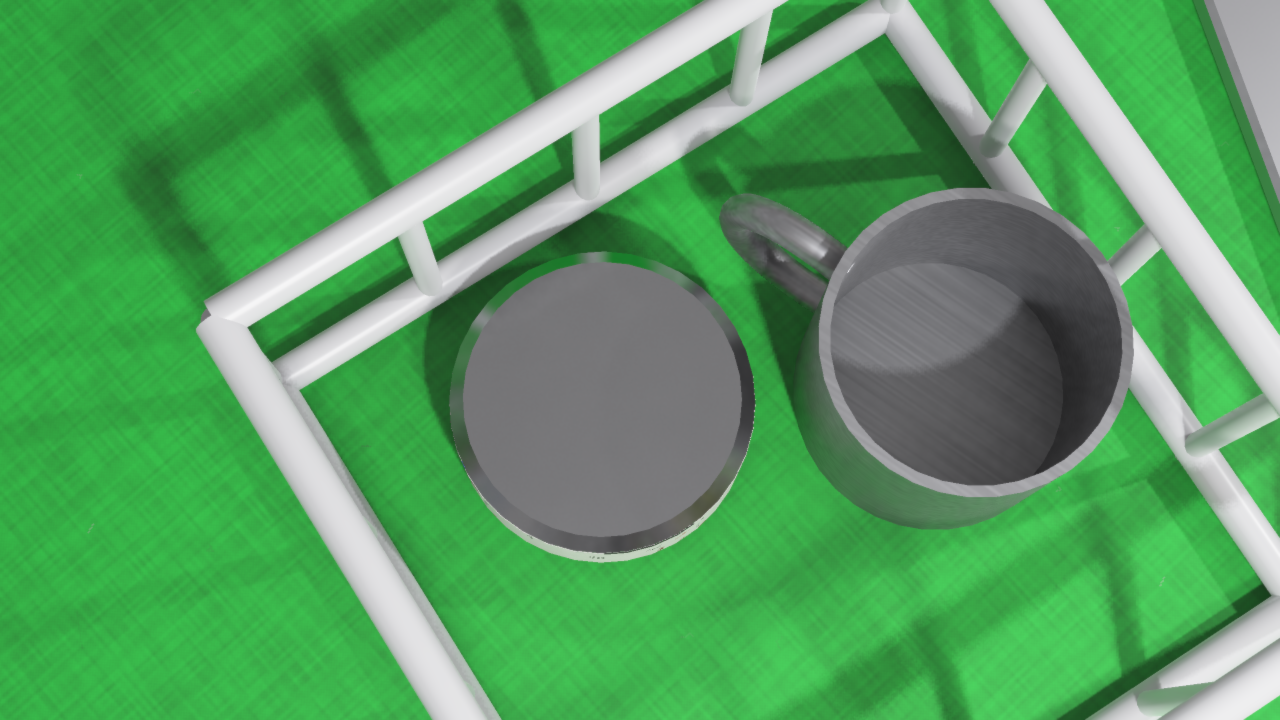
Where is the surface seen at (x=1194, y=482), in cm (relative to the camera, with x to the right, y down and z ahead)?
(16.0, 3.5, 60.4)

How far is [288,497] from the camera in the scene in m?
0.607

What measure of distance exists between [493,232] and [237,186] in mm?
80

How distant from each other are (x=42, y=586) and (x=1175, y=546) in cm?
32.7

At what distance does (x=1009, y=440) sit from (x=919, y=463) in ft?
0.089

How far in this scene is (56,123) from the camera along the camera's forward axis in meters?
0.627

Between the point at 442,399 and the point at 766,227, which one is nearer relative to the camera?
the point at 766,227

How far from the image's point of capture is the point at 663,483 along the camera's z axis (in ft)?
1.884

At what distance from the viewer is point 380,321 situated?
604 millimetres

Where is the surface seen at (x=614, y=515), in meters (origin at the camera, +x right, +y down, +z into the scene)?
(-0.007, 0.042, 0.572)

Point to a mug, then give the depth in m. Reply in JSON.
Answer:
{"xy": [946, 349], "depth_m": 0.614}

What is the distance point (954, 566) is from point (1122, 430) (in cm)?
6.4

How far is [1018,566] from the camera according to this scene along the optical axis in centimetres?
60.7

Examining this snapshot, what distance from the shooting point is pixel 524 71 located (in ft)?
2.075

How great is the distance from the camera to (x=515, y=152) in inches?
20.61

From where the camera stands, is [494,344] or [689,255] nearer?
[494,344]

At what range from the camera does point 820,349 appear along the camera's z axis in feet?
1.773
